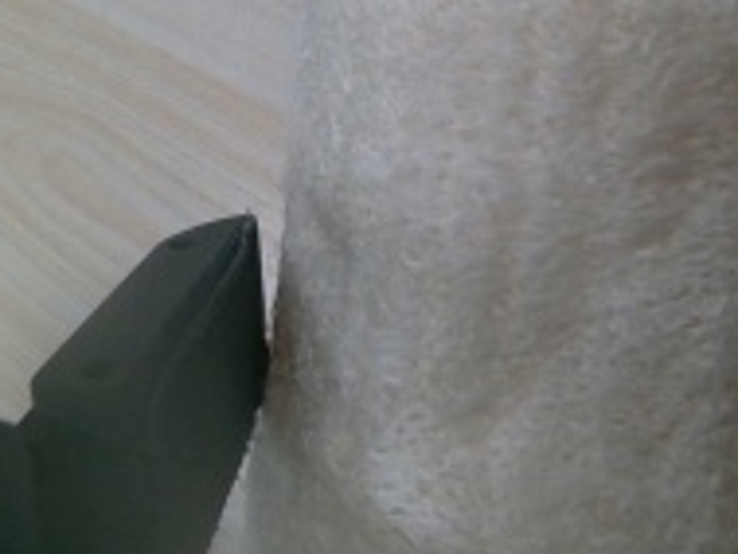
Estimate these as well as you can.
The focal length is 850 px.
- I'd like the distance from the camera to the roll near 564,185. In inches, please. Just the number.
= 2.6
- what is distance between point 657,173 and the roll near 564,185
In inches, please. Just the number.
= 0.3
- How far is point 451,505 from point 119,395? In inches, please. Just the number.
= 1.1
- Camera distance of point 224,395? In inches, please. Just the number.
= 3.4
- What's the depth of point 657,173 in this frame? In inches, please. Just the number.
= 2.5
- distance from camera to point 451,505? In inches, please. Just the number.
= 2.8
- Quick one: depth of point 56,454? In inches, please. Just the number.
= 2.7
